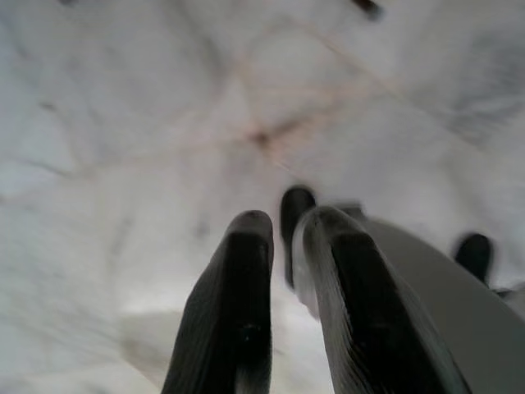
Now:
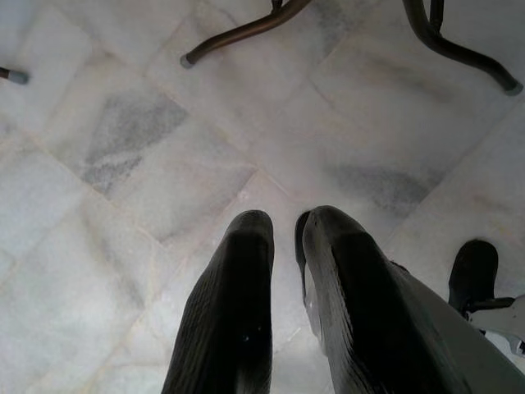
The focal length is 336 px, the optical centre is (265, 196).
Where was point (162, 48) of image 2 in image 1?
out of view
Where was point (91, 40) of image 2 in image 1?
out of view
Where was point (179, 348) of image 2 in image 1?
on the gripper
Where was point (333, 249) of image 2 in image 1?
on the gripper
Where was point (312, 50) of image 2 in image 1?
out of view
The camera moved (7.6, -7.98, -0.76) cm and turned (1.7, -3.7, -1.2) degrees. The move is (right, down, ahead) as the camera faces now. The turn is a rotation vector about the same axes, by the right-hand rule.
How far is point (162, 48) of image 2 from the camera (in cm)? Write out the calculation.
In image 1: out of view, so can't triangulate
Depth ≈ 69.1 cm
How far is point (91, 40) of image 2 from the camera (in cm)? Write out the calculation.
In image 1: out of view, so can't triangulate
Depth ≈ 71.1 cm
